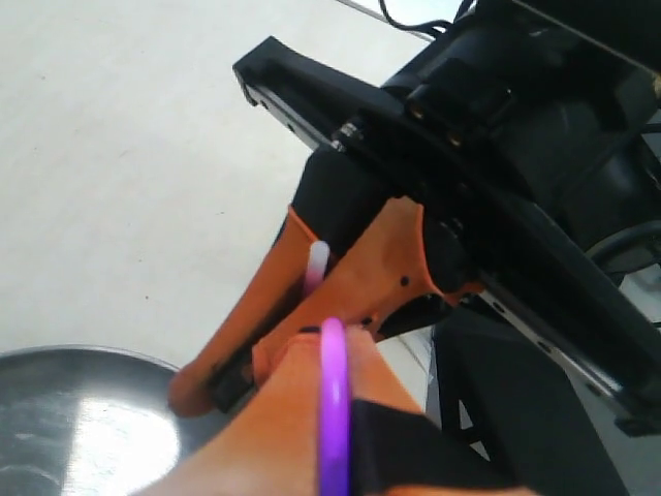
- pixel of the plate: (62, 424)
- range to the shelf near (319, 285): Not in the image.
- the stick near (333, 413) range from camera: 79 mm.
